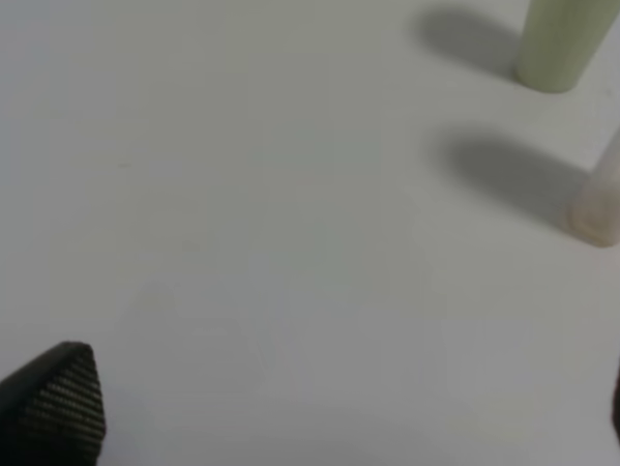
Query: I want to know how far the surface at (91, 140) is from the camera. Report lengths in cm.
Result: around 42.9 centimeters
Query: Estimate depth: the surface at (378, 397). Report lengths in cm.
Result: around 31.3 centimeters
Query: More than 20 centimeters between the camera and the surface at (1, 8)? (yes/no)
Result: yes
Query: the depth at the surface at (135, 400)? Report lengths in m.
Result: around 0.309 meters
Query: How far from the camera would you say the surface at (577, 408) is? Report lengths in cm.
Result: around 31.2 centimeters
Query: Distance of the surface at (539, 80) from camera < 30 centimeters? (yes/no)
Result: no
